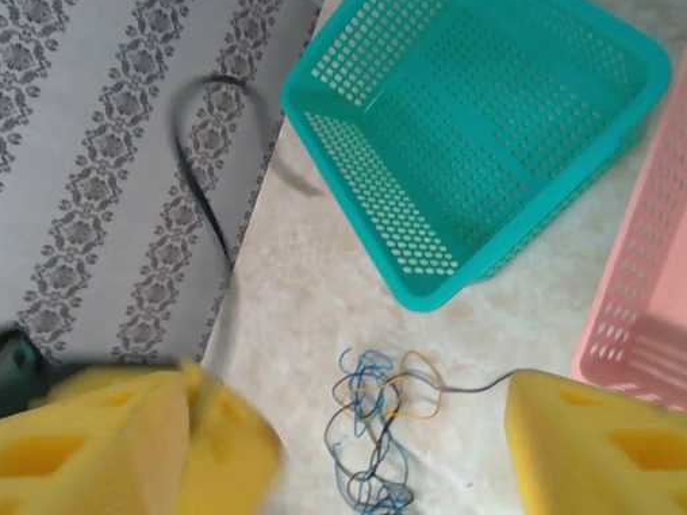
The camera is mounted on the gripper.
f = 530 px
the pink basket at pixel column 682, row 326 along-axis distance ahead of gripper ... 23 centimeters
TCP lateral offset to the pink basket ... 24 centimeters right
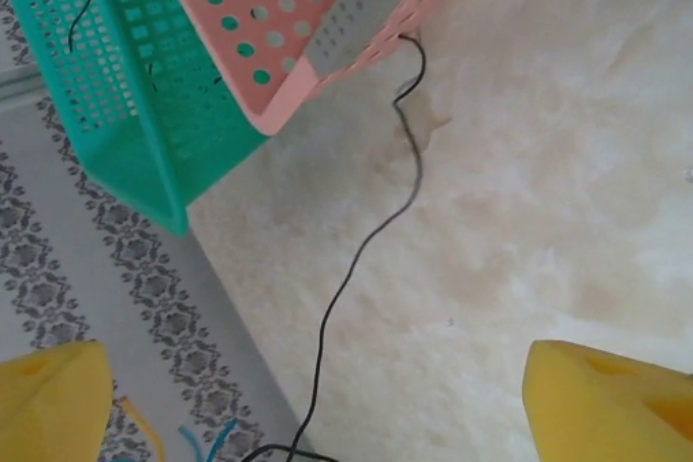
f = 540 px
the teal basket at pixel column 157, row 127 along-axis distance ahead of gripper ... 21 centimeters
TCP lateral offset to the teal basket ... 9 centimeters left
